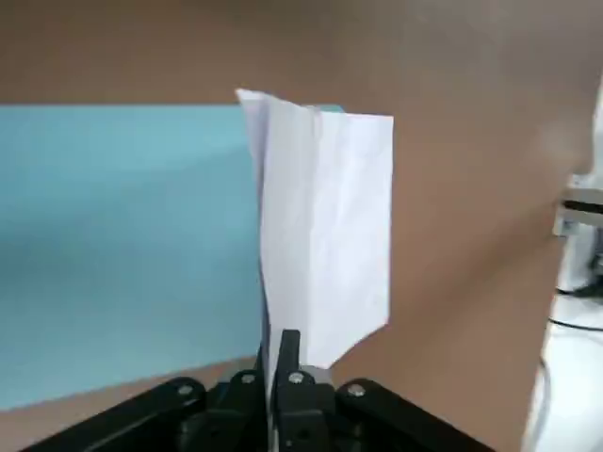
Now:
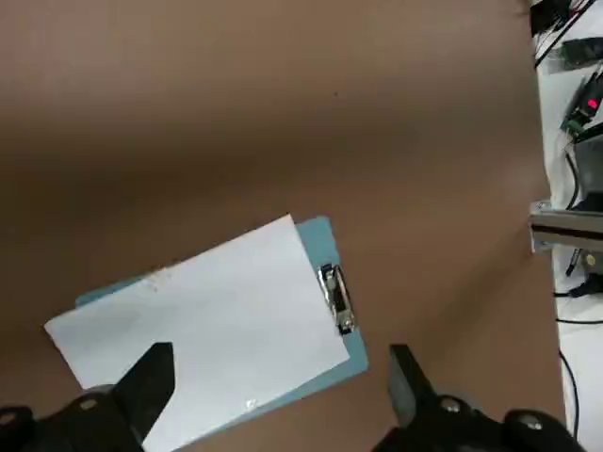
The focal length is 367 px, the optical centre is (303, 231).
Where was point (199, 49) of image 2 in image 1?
out of view
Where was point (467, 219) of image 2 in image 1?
[503, 172]
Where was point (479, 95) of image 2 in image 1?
[558, 18]
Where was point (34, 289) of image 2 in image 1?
out of view
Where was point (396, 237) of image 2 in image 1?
[422, 167]
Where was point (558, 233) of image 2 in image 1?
[601, 211]
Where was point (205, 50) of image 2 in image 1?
out of view
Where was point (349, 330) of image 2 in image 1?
hidden
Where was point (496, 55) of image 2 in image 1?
out of view
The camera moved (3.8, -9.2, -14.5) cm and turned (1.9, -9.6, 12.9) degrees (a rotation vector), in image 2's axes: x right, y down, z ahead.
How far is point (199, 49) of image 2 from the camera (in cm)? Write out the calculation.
Match in image 1: out of view, so can't triangulate
Depth ≈ 40.9 cm
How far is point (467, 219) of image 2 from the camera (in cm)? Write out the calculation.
Match in image 1: (503, 172)
Lens distortion: small
Without the rotation = (503, 172) rotated by (-1.9, 9.6, -12.9) degrees = (569, 124)
Parallax in x = 569 − 467 = 102 px
Pixels from centre = 569 − 303 = 266 px
Depth = (focal length × move right − pixels from centre × move ahead) ÷ parallax = (367 × 3.8 − 266 × (-14.5)) ÷ 102 = (1394.6 − (-3857)) ÷ 102 = 5251.6 ÷ 102 = 51.5 cm
